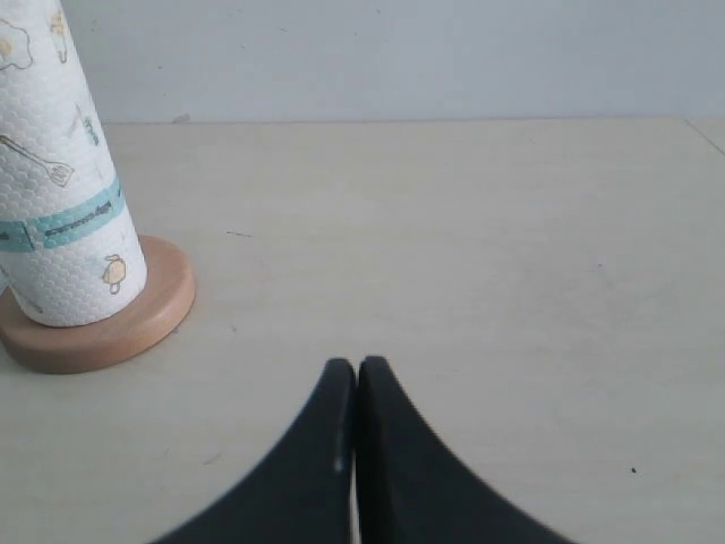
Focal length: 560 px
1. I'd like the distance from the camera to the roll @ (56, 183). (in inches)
It's roughly 12.0 in from the lens.
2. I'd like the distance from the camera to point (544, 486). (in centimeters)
It's 28.8 cm away.
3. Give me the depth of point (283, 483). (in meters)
About 0.072 m.
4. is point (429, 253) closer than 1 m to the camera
Yes
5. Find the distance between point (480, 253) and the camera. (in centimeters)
I'd say 45.6 cm.
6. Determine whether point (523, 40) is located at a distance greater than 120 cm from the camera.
No
